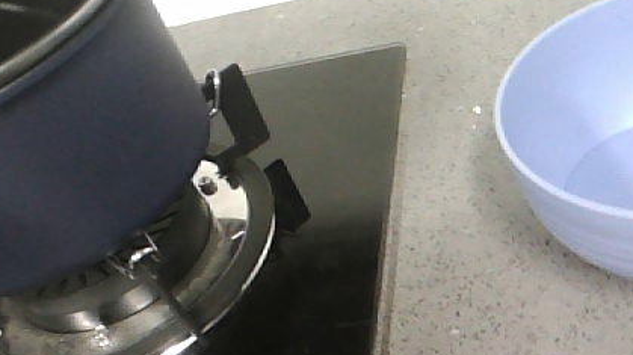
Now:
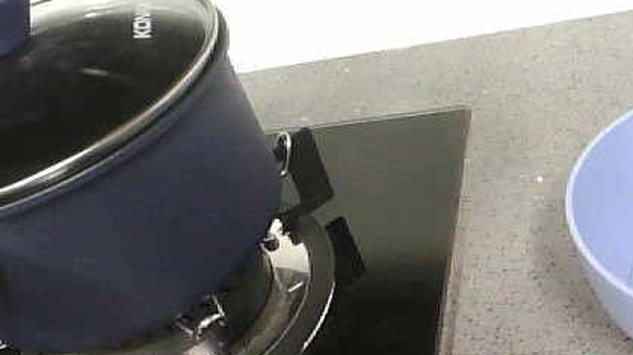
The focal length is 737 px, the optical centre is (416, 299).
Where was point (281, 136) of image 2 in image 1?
[209, 73]
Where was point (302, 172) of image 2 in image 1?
[234, 111]
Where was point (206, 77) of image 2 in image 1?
[115, 1]
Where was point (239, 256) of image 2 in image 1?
[168, 190]
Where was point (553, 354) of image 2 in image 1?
[494, 274]
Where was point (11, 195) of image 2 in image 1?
out of view
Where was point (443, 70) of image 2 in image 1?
[378, 9]
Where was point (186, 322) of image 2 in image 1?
[118, 260]
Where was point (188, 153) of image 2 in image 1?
[102, 79]
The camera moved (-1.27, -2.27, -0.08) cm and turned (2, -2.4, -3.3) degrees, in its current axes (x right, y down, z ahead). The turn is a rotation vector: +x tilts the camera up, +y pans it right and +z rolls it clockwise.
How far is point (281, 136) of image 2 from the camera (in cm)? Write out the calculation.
In image 1: (209, 73)
Lens distortion: small
With the camera's turn undone = (209, 73) rotated by (-2, 2.4, 3.3) degrees = (256, 93)
Parallax in y = 93 - 136 = -43 px
Pixels from centre = 93 - 299 = -206 px
Depth = (focal length × move down - pixels from centre × move ahead) / parallax = (737 × (-2.27) - (-206) × (-0.08)) / (-43) = (-1672.99 - 16.48) / (-43) = -1689.47 / (-43) = 39.3 cm
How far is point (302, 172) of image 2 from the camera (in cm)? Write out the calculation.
In image 1: (234, 111)
Lens distortion: small
With the camera's turn undone = (234, 111) rotated by (-2, 2.4, 3.3) degrees = (278, 131)
Parallax in y = 131 - 172 = -41 px
Pixels from centre = 131 - 299 = -168 px
Depth = (focal length × move down - pixels from centre × move ahead) / parallax = (737 × (-2.27) - (-168) × (-0.08)) / (-41) = (-1672.99 - 13.44) / (-41) = -1686.43 / (-41) = 41.1 cm
